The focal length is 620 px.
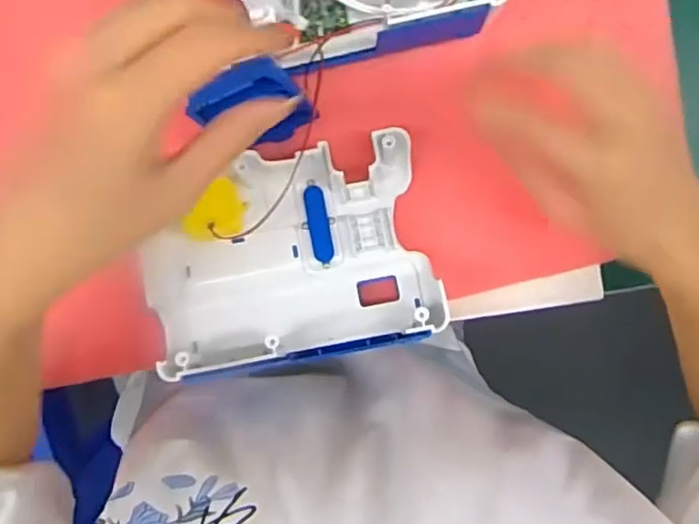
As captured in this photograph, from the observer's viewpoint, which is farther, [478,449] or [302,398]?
[302,398]

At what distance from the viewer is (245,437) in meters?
0.368

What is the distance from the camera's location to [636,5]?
0.413 m

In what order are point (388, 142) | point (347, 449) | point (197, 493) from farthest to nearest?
1. point (388, 142)
2. point (347, 449)
3. point (197, 493)

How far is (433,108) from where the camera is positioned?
42.0 centimetres

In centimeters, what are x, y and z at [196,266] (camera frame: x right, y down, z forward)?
(-10.5, 0.3, 42.3)

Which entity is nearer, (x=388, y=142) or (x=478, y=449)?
(x=478, y=449)

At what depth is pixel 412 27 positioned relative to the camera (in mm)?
371

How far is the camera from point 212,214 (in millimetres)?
409

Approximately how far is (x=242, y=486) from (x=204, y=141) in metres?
0.177

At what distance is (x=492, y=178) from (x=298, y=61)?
0.150m

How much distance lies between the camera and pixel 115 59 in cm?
22.1

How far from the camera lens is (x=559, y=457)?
376 mm

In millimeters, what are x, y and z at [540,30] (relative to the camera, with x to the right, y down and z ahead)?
(130, -157, 420)

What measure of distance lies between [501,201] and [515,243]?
0.097 ft

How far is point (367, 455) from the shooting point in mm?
347

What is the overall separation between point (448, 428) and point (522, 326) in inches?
7.45

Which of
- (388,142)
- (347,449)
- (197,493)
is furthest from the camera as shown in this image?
(388,142)

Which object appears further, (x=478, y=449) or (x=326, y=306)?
(x=326, y=306)

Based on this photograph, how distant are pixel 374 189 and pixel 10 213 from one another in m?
0.239

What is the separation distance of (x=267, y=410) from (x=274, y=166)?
0.529 feet

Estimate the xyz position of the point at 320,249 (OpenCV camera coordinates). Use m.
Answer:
(-0.020, -0.008, 0.418)

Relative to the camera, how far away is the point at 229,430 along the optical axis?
1.232 feet
